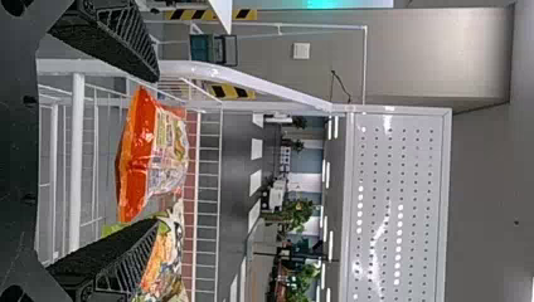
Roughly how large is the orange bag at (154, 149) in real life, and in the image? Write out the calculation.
Physical size: about 13.7 cm
Opposite edges: (140, 212), (165, 106)
Size in pixels = sqrt((165 - 140)^2 + (212 - 106)^2) = 109 px
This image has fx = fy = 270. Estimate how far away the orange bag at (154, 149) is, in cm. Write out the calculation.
Depth = focal length * physical size / size in pixels = 270 * 13.7 / 109 = 33.9 cm
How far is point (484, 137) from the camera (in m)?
2.188
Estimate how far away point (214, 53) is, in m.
1.678
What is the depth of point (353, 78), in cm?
208.6
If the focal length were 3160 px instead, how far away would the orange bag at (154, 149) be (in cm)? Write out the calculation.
Depth = focal length * physical size / size in pixels = 3160 * 13.7 / 109 = 397.2 cm
